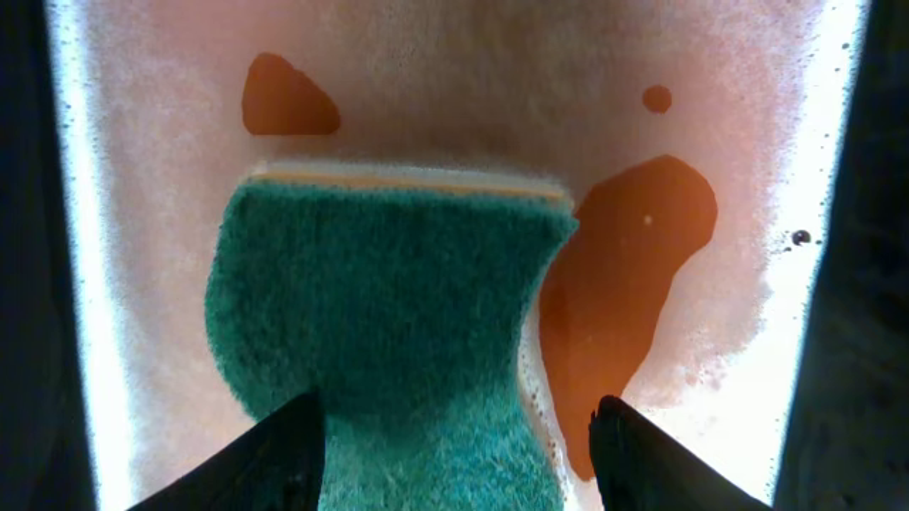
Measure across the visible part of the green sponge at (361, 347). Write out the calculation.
Real size ≈ 6.2 cm
Edges: (211, 341), (516, 355)
Size in the image = √((516 − 211)² + (355 − 341)²) = 305 px
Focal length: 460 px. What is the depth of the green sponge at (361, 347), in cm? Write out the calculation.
Distance from the camera = focal length × real size ÷ size in the image = 460 × 6.2 ÷ 305 = 9.4 cm
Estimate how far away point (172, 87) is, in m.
0.100
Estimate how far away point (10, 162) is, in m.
0.093
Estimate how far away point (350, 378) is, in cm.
9.2
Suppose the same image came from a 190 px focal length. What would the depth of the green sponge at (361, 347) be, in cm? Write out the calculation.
Distance from the camera = focal length × real size ÷ size in the image = 190 × 6.2 ÷ 305 = 3.9 cm
